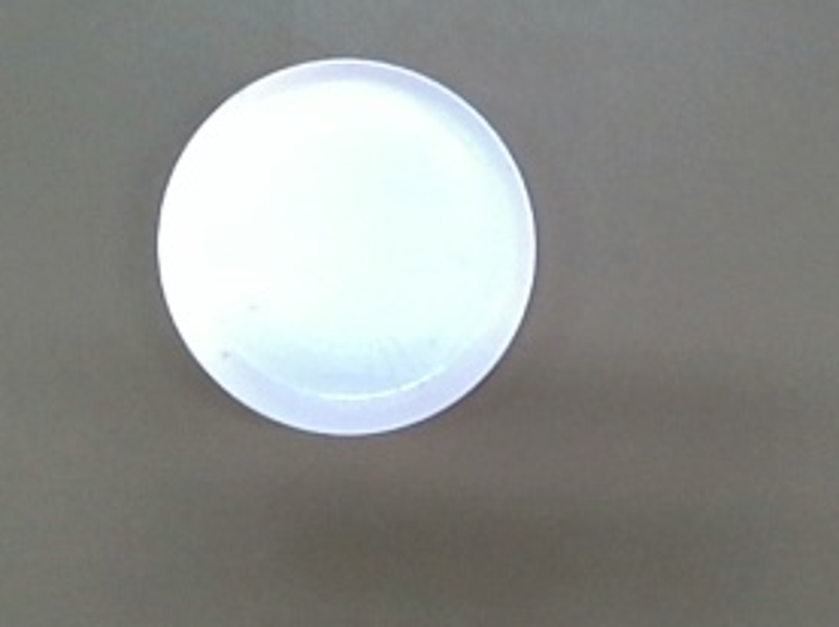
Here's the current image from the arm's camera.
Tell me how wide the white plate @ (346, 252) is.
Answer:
18.5 cm
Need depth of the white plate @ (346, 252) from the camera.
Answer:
58.6 cm
